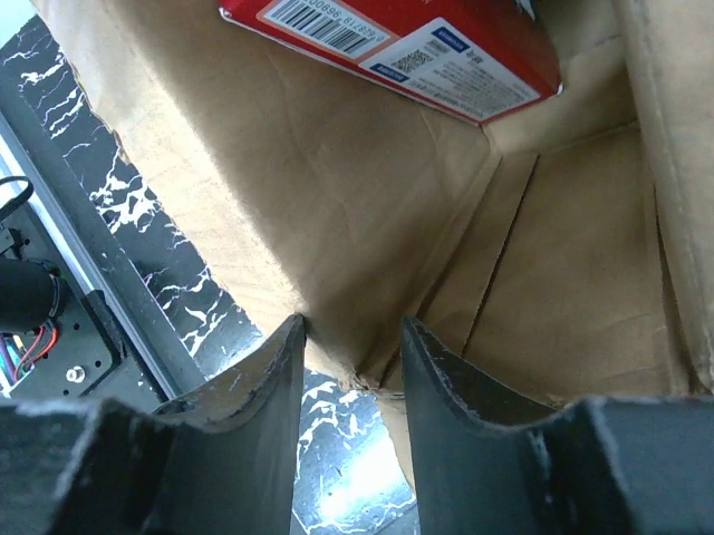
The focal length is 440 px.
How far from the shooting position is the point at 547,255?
0.572 ft

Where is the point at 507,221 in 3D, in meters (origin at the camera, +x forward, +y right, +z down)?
(0.206, 0.069, -0.024)

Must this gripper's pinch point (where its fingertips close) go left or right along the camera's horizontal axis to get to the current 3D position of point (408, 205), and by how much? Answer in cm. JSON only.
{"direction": "right", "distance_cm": 2.2}

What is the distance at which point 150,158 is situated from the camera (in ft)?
0.48

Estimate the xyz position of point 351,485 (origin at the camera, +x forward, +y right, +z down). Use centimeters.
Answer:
(31.6, -0.7, 15.5)

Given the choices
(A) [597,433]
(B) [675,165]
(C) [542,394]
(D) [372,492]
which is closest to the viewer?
(A) [597,433]

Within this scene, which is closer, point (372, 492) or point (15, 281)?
point (372, 492)

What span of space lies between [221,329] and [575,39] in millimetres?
310

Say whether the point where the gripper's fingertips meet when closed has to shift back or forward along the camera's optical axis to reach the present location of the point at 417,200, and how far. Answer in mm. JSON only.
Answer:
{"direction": "forward", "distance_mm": 45}

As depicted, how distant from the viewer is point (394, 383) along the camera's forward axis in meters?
0.15

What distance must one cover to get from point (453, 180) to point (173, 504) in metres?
0.20

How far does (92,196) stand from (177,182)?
32.4 cm

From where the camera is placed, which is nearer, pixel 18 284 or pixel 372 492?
pixel 372 492

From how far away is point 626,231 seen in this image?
0.16m

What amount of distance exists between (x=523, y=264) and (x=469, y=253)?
0.092 feet

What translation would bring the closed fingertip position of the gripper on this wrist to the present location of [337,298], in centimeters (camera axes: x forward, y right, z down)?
(0.4, -0.7, -1.0)

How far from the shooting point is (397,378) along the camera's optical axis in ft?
0.51

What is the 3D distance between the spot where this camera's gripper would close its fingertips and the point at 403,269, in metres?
0.04

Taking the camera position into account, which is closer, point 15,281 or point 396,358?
point 396,358

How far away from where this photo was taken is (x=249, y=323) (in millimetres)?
349

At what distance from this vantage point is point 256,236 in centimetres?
13.4

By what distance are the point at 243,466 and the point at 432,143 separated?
0.580ft

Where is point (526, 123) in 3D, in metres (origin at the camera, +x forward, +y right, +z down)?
(0.249, 0.094, -0.086)

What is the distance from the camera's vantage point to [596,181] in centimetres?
20.1

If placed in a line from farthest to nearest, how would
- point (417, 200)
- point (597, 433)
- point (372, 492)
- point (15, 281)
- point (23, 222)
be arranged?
point (23, 222)
point (15, 281)
point (372, 492)
point (417, 200)
point (597, 433)

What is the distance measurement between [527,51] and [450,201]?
7.5 cm

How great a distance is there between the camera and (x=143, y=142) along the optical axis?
141mm
